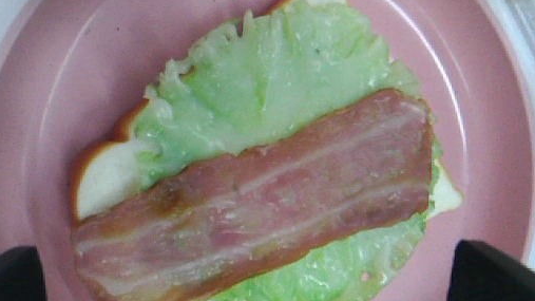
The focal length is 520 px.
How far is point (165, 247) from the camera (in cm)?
17.6
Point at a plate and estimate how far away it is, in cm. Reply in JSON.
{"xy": [126, 5], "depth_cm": 18.8}
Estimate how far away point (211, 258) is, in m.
0.178
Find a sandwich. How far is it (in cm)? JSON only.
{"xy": [273, 180], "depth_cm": 18.1}
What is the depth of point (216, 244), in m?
0.178
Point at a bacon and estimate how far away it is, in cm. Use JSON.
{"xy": [229, 220], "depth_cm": 17.9}
